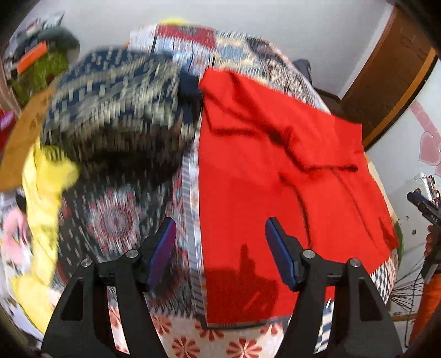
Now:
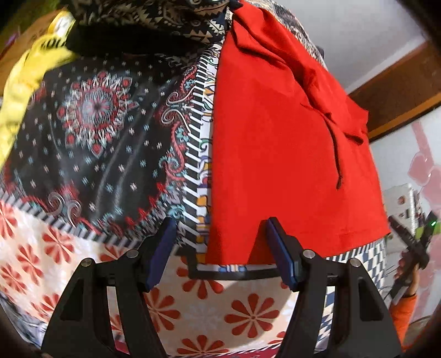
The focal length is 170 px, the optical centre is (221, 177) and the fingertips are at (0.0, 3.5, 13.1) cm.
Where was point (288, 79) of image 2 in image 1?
[266, 147]
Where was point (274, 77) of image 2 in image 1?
[251, 152]
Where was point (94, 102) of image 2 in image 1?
[112, 218]
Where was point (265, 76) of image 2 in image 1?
[242, 156]
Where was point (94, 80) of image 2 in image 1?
[105, 197]
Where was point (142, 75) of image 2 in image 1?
[141, 183]
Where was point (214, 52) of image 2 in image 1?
[193, 146]
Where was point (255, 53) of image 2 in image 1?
[229, 131]
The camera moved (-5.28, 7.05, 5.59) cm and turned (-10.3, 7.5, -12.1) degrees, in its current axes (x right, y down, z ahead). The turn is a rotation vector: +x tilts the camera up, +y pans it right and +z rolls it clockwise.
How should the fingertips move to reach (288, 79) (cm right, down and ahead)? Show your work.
Same point in image 1: (266, 147)
Lens distortion: too large to triangulate
Depth by eye ≈ 21.8 cm
Right of the camera ≈ 10.6 cm
Down from the camera ≈ -15.4 cm
Offset = (right, down, depth) − fingertips = (10.6, -15.4, 21.8) − (0.0, 3.5, 13.1) = (10.6, -18.9, 8.7) cm
Between the fingers? no
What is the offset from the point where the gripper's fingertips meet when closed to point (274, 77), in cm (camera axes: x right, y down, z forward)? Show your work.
Same point in image 1: (251, 152)
Lens distortion: too large to triangulate
Depth by eye ≈ 20.5 cm
Right of the camera ≈ 7.7 cm
Down from the camera ≈ -14.5 cm
Offset = (right, down, depth) − fingertips = (7.7, -14.5, 20.5) − (0.0, 3.5, 13.1) = (7.7, -18.0, 7.4) cm
Between the fingers? no
